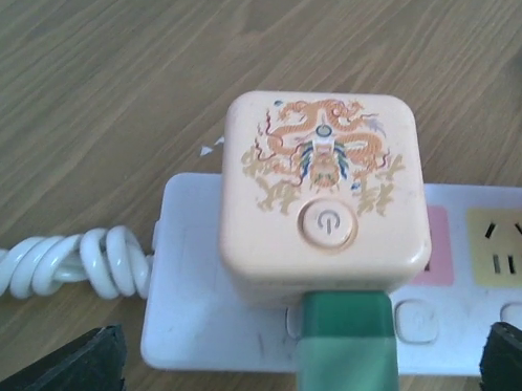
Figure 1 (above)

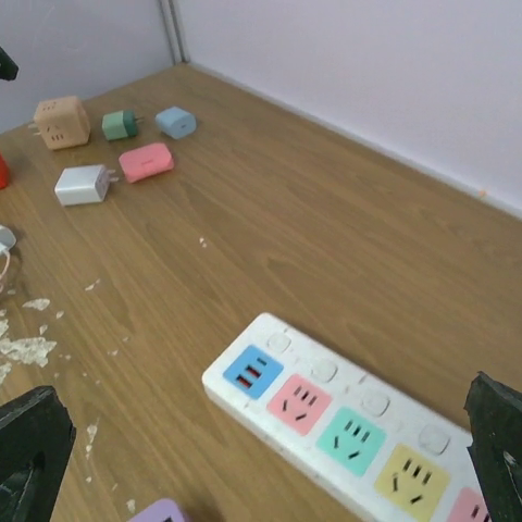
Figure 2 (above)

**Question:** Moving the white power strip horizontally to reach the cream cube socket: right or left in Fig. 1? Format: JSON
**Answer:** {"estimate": "right"}

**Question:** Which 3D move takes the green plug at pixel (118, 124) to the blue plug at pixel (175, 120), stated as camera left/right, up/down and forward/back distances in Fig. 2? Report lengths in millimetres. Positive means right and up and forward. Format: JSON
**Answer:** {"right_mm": 86, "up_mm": 1, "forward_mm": -14}

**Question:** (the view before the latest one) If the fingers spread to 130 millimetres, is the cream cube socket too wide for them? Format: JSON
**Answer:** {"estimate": false}

